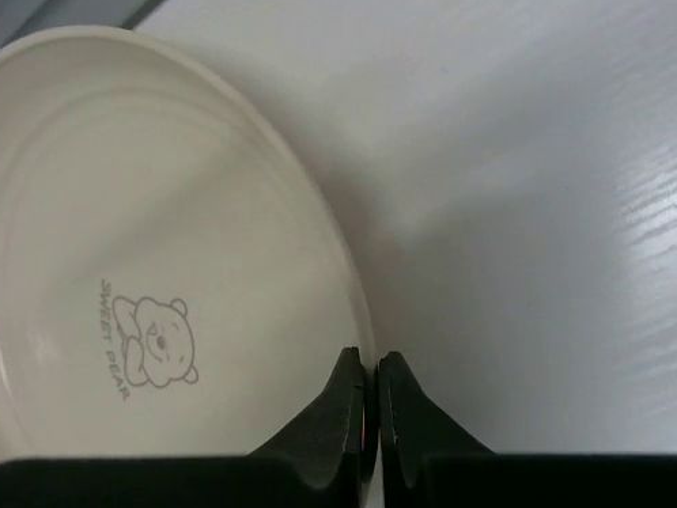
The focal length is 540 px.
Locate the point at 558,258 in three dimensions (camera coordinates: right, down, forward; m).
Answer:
(0.062, 0.001, 0.147)

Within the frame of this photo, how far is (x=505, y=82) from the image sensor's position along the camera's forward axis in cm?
15.0

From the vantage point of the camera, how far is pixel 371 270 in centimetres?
16.9

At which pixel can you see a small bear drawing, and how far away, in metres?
[161,342], 0.191 metres

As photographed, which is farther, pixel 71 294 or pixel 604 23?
pixel 71 294

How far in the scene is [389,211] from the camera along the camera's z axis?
163mm

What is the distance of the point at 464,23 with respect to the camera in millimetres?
153

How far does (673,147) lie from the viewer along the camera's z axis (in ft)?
0.44

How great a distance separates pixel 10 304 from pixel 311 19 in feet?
0.52

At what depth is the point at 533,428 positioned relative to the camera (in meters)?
0.15

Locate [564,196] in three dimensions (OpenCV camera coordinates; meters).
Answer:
(0.063, -0.016, 0.146)

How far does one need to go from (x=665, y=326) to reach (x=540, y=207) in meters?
0.05

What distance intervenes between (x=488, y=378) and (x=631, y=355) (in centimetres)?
4.1

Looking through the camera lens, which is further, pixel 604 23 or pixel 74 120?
pixel 74 120

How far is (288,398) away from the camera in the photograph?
0.556 feet

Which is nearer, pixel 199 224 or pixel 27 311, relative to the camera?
pixel 199 224

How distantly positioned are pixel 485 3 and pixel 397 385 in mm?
109

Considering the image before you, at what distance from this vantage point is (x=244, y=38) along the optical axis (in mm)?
179
